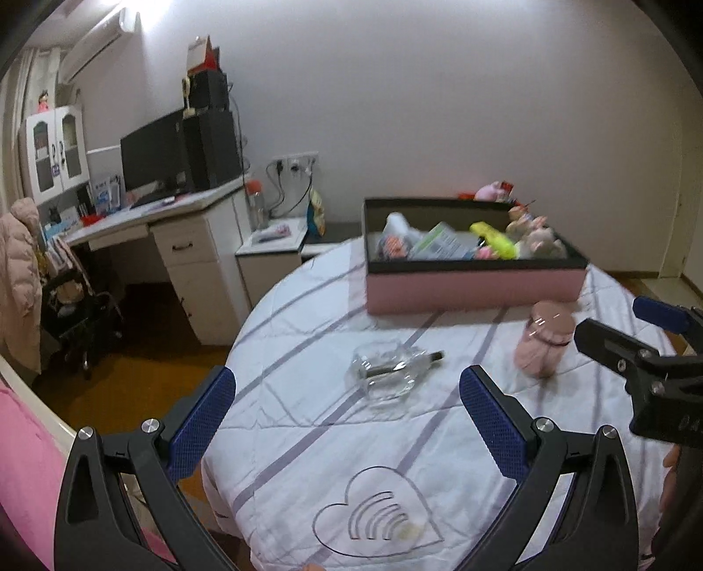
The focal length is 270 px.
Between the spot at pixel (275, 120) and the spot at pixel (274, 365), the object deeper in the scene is the spot at pixel (275, 120).
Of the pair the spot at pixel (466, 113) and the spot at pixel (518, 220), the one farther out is the spot at pixel (466, 113).
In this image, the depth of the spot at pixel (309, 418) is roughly 0.173m.
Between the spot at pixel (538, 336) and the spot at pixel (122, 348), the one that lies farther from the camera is the spot at pixel (122, 348).
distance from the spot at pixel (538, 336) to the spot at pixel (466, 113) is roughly 1.379m
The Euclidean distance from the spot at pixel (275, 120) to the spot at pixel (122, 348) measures 1.609m.
